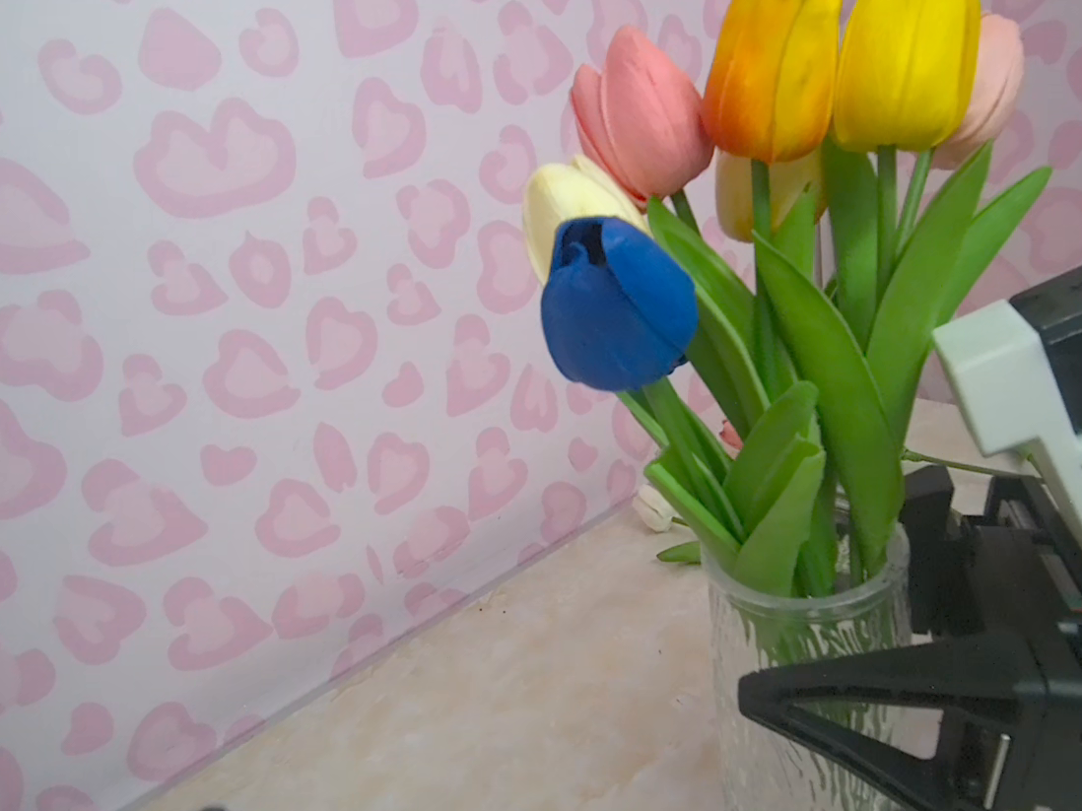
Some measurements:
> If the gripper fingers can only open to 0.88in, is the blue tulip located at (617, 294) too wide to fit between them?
Yep
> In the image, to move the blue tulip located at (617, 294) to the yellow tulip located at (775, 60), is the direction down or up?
Up
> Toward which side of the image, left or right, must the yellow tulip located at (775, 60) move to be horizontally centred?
Left
